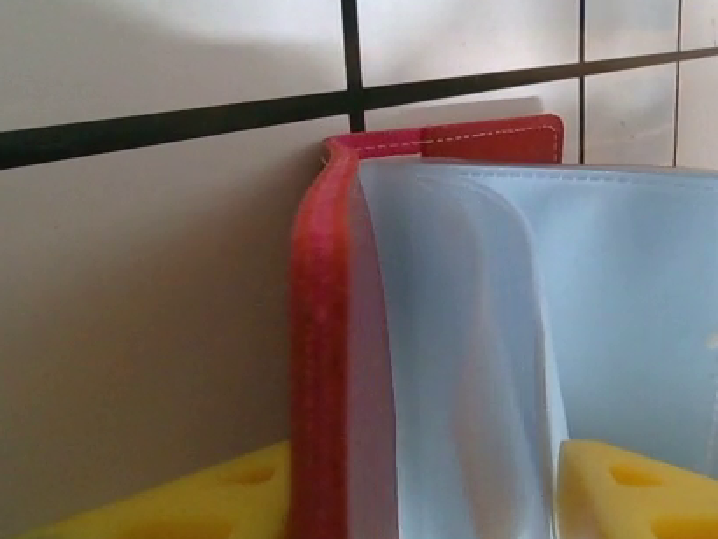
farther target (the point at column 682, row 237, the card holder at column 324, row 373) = The point at column 682, row 237.
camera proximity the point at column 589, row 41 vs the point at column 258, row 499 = The point at column 258, row 499.
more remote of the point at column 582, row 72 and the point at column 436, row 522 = The point at column 582, row 72.
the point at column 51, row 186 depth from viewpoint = 0.08 m.
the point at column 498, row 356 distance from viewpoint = 0.10 m.
